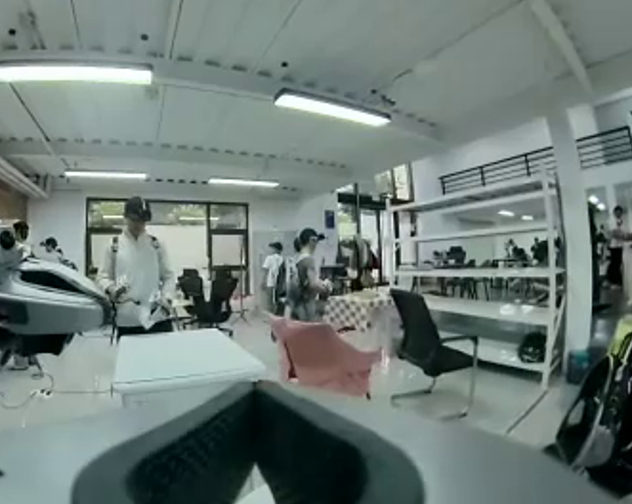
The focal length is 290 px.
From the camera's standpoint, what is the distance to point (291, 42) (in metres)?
1.821

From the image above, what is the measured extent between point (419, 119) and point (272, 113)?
5.653 ft

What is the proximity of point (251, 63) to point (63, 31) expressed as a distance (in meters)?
1.428

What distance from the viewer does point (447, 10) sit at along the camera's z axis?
1.553 m

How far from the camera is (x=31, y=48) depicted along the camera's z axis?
1.134 metres

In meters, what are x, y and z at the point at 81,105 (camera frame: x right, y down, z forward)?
(-2.240, -1.456, 2.020)

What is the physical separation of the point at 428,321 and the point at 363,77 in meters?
2.064

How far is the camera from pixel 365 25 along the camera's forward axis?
5.595ft

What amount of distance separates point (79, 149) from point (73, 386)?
2803mm

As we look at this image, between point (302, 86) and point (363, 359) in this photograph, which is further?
point (302, 86)

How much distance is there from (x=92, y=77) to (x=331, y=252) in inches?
171.08

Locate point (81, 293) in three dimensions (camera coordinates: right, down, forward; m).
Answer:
(-0.196, 0.038, 0.192)

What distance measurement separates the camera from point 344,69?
2.225 metres

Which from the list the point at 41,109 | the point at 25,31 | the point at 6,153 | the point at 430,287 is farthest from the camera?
the point at 430,287

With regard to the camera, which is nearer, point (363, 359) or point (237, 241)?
point (363, 359)

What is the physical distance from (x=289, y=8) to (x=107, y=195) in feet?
14.284

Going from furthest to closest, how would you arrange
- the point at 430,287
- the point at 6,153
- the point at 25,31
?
the point at 430,287, the point at 6,153, the point at 25,31

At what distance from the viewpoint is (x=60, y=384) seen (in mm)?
1874

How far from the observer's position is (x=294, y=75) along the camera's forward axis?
7.352 feet

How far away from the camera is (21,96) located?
1.558 meters

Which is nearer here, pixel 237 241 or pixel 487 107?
pixel 487 107

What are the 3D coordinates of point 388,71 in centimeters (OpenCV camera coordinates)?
(68.3, -154.1, 227.1)

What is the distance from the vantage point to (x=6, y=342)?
0.516 feet
